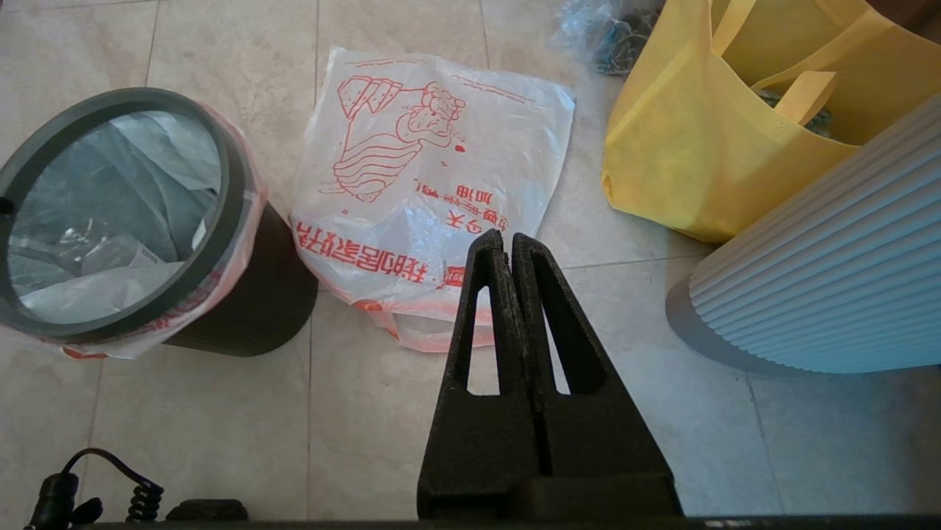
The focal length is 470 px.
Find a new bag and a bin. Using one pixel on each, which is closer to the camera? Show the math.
New bag: pixel (434, 169), depth: about 60.0 cm
Bin: pixel (250, 309), depth: about 54.3 cm
Depths: 54.3 < 60.0
Closer: bin
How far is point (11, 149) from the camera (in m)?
0.74
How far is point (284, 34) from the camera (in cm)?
78.5
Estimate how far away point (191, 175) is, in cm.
52.7
